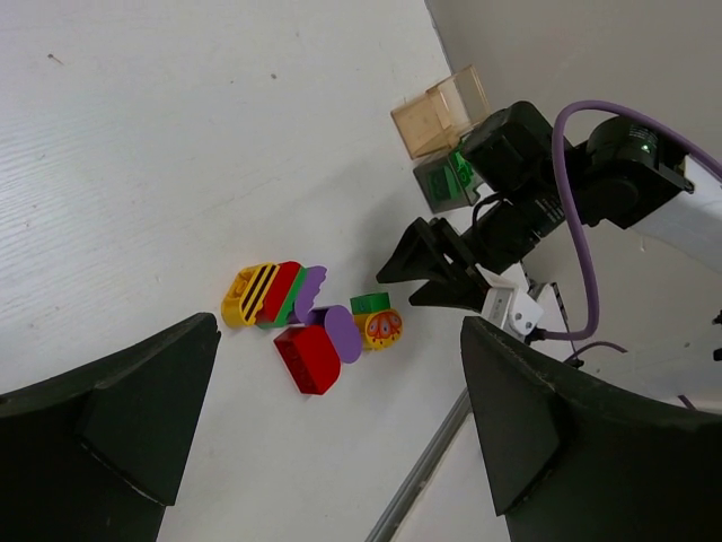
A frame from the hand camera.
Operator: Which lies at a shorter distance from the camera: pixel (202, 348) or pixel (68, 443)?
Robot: Pixel (68, 443) is nearer the lens.
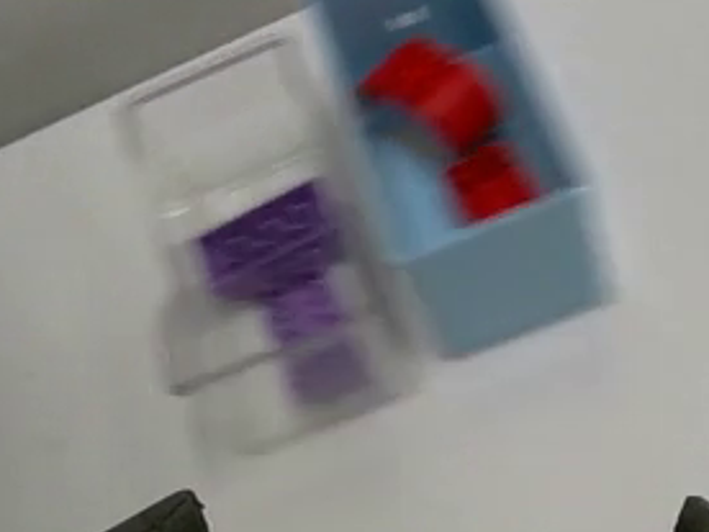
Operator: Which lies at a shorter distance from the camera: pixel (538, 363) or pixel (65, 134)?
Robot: Pixel (538, 363) is nearer the lens.
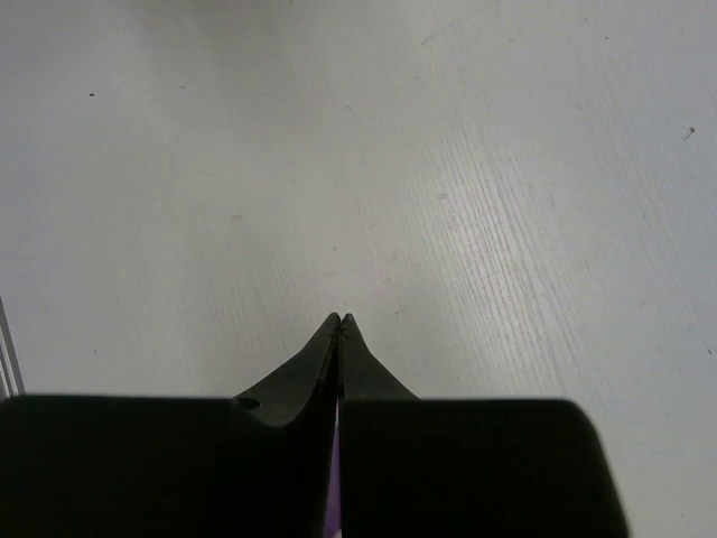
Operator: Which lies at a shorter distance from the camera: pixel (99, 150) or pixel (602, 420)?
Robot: Pixel (602, 420) is nearer the lens.
